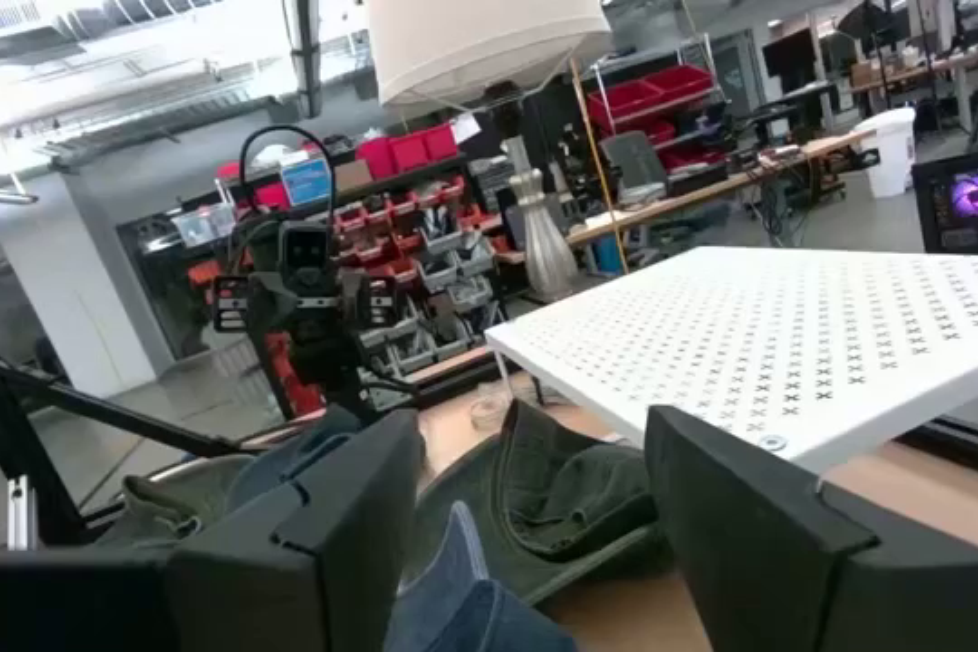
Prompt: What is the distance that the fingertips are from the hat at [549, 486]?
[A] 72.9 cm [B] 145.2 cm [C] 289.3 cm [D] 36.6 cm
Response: [D] 36.6 cm

